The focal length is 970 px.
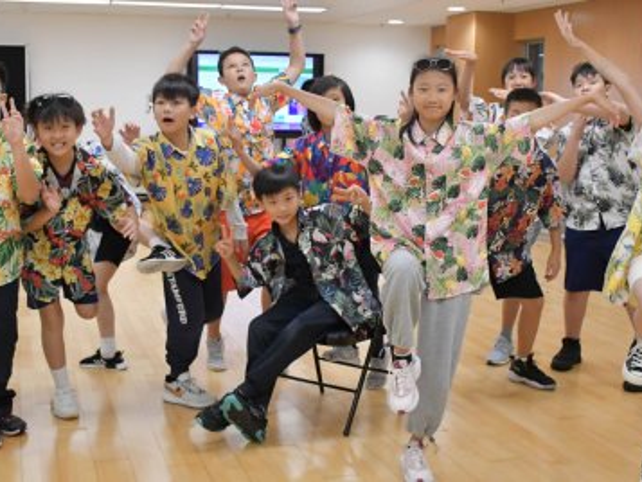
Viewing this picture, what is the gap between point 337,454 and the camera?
11.6 ft

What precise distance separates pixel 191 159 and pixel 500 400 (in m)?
1.70

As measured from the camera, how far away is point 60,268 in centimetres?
368

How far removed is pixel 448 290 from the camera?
304 cm

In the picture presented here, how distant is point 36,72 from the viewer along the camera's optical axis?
40.4ft

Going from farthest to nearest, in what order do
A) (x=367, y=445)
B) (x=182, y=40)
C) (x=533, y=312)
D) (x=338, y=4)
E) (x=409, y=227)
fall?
(x=182, y=40), (x=338, y=4), (x=533, y=312), (x=367, y=445), (x=409, y=227)

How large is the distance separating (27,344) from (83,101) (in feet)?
25.9

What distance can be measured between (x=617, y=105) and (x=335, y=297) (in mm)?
1255

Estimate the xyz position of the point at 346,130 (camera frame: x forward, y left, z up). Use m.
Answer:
(3.13, -0.08, 0.36)

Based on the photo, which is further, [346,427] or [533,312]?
[533,312]

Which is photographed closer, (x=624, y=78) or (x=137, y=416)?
(x=624, y=78)

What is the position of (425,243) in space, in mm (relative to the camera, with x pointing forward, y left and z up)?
(3067, -329, -9)

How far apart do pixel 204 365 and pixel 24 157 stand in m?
1.75

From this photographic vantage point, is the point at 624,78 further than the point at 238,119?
No

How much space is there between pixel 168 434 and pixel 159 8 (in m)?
8.53

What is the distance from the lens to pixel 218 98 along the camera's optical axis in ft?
15.5

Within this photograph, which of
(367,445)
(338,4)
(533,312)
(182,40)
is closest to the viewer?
(367,445)

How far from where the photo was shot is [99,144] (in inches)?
152

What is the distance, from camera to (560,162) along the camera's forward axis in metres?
4.48

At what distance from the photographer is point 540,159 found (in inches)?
163

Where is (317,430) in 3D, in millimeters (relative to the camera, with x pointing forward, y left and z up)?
(3793, 14, -741)

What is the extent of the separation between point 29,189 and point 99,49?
966cm

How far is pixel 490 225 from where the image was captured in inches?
161
